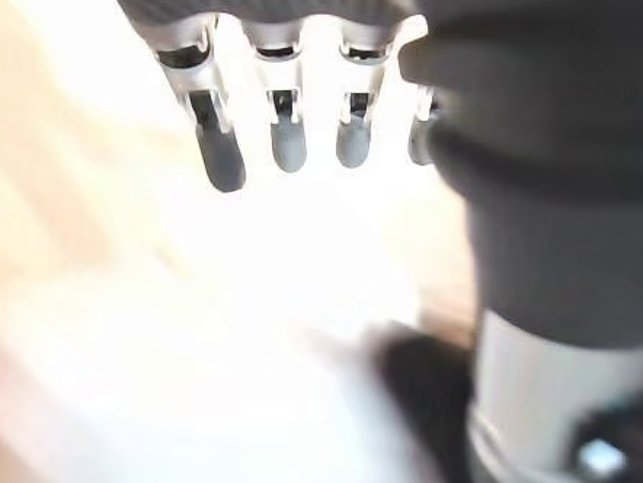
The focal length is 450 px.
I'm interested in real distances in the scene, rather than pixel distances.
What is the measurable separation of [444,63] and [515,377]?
0.193 feet

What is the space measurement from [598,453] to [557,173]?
5.9cm

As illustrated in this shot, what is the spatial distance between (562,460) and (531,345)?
0.095 feet

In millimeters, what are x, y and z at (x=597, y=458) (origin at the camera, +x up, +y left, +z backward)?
(-42, -53, -86)

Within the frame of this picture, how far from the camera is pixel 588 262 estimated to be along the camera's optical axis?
68 millimetres

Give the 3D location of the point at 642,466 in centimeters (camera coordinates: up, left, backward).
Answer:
(-6.8, -9.7, -13.8)

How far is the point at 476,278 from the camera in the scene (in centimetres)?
8.4

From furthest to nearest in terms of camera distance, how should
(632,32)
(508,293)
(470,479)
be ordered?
(470,479) > (508,293) > (632,32)

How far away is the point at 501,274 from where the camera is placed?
7.7 centimetres

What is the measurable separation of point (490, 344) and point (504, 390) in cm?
1.1

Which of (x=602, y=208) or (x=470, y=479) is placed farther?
(x=470, y=479)

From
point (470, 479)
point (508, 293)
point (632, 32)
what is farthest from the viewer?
point (470, 479)

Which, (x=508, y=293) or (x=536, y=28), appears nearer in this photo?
(x=536, y=28)

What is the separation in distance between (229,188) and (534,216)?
0.118 metres

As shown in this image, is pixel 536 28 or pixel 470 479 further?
pixel 470 479

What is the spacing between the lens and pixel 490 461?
10.6cm

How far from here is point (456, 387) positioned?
164 mm

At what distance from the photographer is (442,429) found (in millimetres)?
164

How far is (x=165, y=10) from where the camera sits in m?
0.085

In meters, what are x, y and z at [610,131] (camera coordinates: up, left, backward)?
(0.012, -0.033, -0.056)

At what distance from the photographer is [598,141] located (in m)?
0.057

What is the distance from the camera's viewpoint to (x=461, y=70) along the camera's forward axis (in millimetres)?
62
